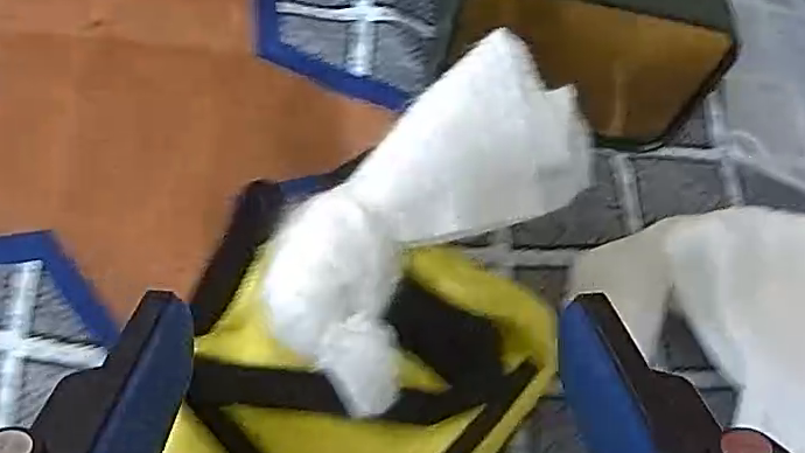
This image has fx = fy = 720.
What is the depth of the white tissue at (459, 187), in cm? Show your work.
True size: about 8.1 cm
Endpoints: (298, 353), (554, 91)
Size in pixels = sqrt((554 - 298)^2 + (353 - 91)^2) = 366 px
Distance from the camera = focal length * true size / size in pixels = 720 * 8.1 / 366 = 15.9 cm
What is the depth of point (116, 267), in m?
0.174
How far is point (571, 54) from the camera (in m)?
0.186
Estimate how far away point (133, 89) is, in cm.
20.3
